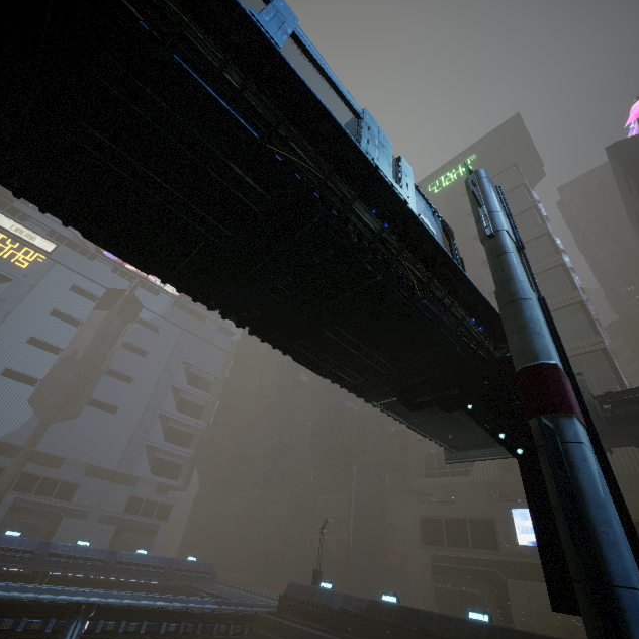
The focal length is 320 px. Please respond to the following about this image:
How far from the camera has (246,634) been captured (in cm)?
2452

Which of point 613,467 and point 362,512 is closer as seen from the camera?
point 613,467

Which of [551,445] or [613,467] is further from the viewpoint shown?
[613,467]

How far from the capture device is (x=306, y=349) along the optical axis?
365 inches

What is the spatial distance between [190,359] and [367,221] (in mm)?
73252

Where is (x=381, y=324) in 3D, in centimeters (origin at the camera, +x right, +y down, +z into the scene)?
(153, 11, 792)

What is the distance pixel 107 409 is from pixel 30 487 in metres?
14.2

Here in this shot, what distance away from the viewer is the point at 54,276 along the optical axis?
5957 centimetres

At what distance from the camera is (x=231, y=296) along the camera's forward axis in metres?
7.82

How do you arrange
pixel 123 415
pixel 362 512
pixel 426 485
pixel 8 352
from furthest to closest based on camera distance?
pixel 123 415
pixel 8 352
pixel 362 512
pixel 426 485

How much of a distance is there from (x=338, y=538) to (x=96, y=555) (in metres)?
25.4

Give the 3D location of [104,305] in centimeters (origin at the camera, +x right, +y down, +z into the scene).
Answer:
(-4804, -304, 7240)

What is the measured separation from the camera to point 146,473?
58.3 metres

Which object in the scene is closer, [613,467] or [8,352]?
[613,467]

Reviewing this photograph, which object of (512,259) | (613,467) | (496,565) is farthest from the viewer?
(496,565)

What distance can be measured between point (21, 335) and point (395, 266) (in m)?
68.8

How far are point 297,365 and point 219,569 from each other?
116 ft

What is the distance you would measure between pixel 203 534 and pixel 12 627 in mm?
50303

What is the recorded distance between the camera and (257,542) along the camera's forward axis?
49392 millimetres

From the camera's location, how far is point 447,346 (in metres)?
8.28

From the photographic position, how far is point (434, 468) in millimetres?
37376

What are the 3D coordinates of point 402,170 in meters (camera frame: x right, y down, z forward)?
(2.13, -3.80, 8.25)

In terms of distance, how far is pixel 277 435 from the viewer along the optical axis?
180 feet
